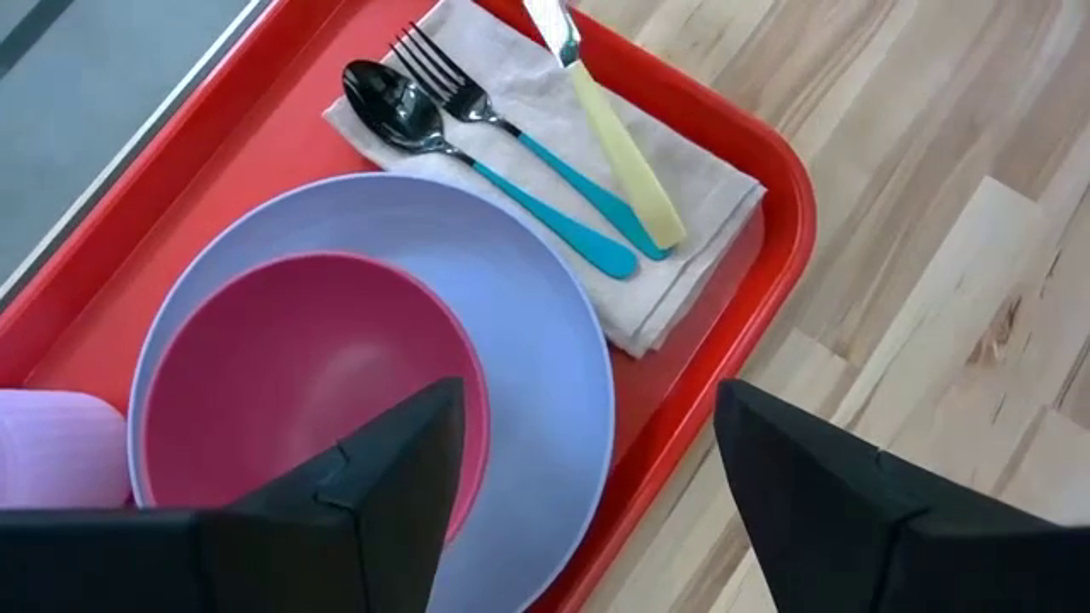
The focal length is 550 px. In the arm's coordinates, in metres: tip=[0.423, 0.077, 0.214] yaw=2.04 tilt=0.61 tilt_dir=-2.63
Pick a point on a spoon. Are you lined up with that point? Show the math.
Spoon: at (395, 111)
Going straight down, the gripper lands at: (579, 440)
Gap right in the image ≈ -0.104 m
Gap up in the image ≈ 0.185 m
Image right, in the arm's axes = (cos(yaw), sin(yaw)) = (cos(2.04), sin(2.04)) = (-0.452, 0.892)
Image up, in the arm's axes = (-sin(yaw), cos(yaw)) = (-0.892, -0.452)
Move = gap right · image right + gap up · image up = -0.104 · (-0.452, 0.892) + 0.185 · (-0.892, -0.452) = (-0.118, -0.176) m
New position = tip + move = (0.423, 0.077) + (-0.118, -0.176) = (0.305, -0.099) m
Distance to move = √((-0.118)² + (-0.176)²) = 0.212 m
Lined up (within 0.02 m)? 0.212 ≥ 0.02, so no
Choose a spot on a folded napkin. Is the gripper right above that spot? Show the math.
Folded napkin: at (683, 256)
Going straight down, the gripper lands at: (579, 440)
Gap right in the image ≈ 0.060 m
Gap up in the image ≈ 0.101 m
Image right, in the arm's axes = (cos(yaw), sin(yaw)) = (cos(2.04), sin(2.04)) = (-0.452, 0.892)
Image up, in the arm's axes = (-sin(yaw), cos(yaw)) = (-0.892, -0.452)
Move = gap right · image right + gap up · image up = 0.060 · (-0.452, 0.892) + 0.101 · (-0.892, -0.452) = (-0.117, 0.008) m
New position = tip + move = (0.423, 0.077) + (-0.117, 0.008) = (0.306, 0.085) m
Distance to move = √((-0.117)² + 0.008²) = 0.117 m
Lined up (within 0.02 m)? 0.117 ≥ 0.02, so no
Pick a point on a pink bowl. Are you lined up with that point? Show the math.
Pink bowl: at (292, 401)
Going straight down, the gripper lands at: (579, 440)
Gap right in the image ≈ -0.145 m
Gap up in the image ≈ 0.019 m
Image right, in the arm's axes = (cos(yaw), sin(yaw)) = (cos(2.04), sin(2.04)) = (-0.452, 0.892)
Image up, in the arm's axes = (-sin(yaw), cos(yaw)) = (-0.892, -0.452)
Move = gap right · image right + gap up · image up = -0.145 · (-0.452, 0.892) + 0.019 · (-0.892, -0.452) = (0.049, -0.138) m
New position = tip + move = (0.423, 0.077) + (0.049, -0.138) = (0.472, -0.061) m
Distance to move = √(0.049² + (-0.138)²) = 0.146 m
Lined up (within 0.02 m)? 0.146 ≥ 0.02, so no
